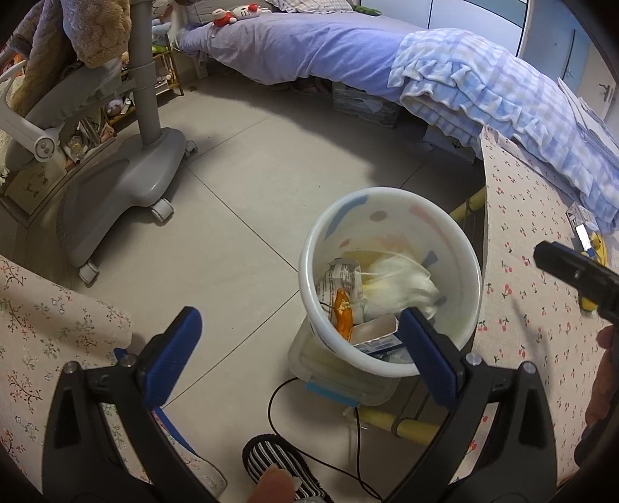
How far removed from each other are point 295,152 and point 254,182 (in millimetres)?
178

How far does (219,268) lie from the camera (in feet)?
1.750

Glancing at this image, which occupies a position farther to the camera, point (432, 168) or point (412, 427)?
point (432, 168)

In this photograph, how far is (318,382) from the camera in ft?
0.993

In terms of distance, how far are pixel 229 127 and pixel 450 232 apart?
88.6 centimetres

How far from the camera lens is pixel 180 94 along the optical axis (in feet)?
3.605

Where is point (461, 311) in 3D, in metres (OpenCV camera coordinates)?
(0.165, 0.069, 0.195)

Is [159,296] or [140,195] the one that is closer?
[159,296]

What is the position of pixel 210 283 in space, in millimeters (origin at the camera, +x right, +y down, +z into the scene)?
(-205, 91, 514)

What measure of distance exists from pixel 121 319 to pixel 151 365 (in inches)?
15.58

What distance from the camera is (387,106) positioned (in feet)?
2.466

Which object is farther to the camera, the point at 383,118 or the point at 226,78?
the point at 226,78

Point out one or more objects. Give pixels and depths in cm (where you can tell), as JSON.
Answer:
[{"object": "crumpled white paper ball", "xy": [399, 288], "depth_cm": 25.3}, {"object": "bed", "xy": [387, 66], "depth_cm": 45.9}, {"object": "striped slipper", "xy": [279, 464]}, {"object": "white trash bin", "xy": [391, 201], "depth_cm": 24.8}]

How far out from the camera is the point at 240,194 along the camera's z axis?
2.128 feet

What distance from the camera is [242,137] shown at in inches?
31.28

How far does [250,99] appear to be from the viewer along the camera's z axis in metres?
0.968

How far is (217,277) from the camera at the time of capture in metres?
0.522

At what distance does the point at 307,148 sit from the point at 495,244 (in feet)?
2.176
